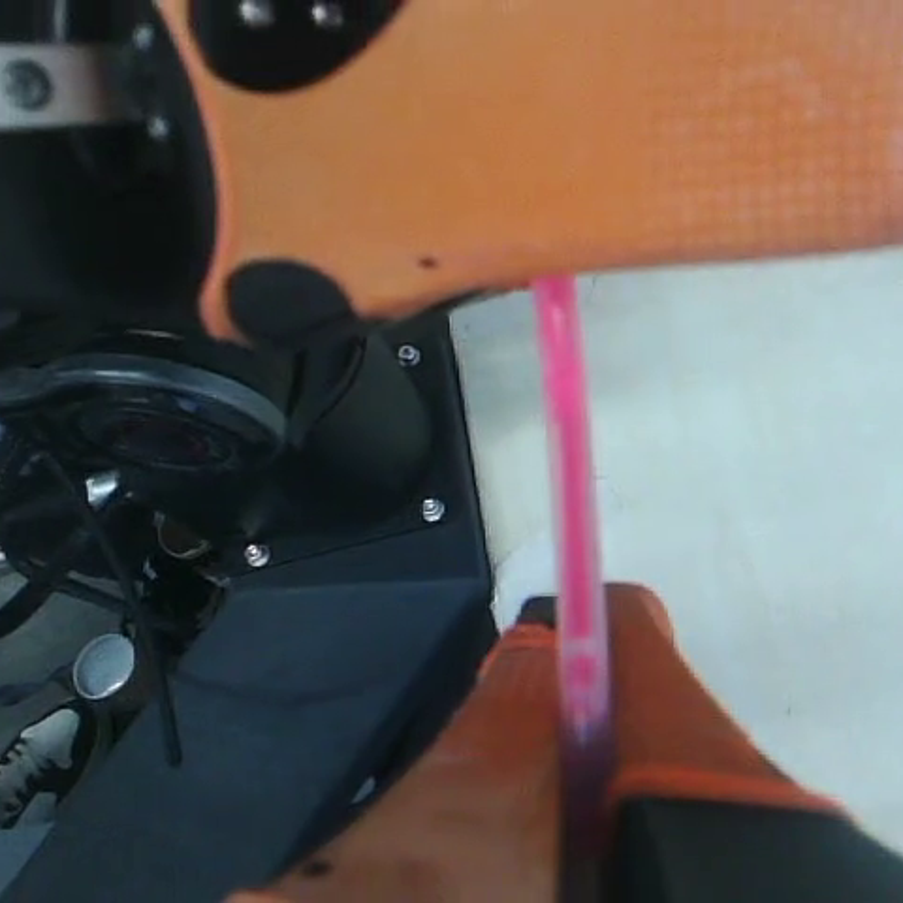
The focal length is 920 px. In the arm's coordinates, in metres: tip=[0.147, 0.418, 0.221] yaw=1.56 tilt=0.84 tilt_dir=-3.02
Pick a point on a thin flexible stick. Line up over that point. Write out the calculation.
Thin flexible stick: pixel (584, 653)
Spot straight below the gripper: (657, 811)
Error right in the picture ~ 0.003 m
Error up in the picture ~ -0.004 m
Picture right, in the arm's axes = (cos(yaw), sin(yaw)) = (cos(1.56), sin(1.56)) = (0.011, 1.000)
Picture up, in the arm's axes = (-sin(yaw), cos(yaw)) = (-1.000, 0.011)
Move = error right * picture right + error up * picture up = 0.003 * (0.011, 1.000) + (-0.004) * (-1.000, 0.011) = (0.004, 0.003) m
Target = tip + move = (0.147, 0.418) + (0.004, 0.003) = (0.151, 0.421) m
Distance to move = sqrt(0.004**2 + 0.003**2) = 0.005 m
Lined up before moving (within 0.02 m)? 0.005 < 0.02, so yes
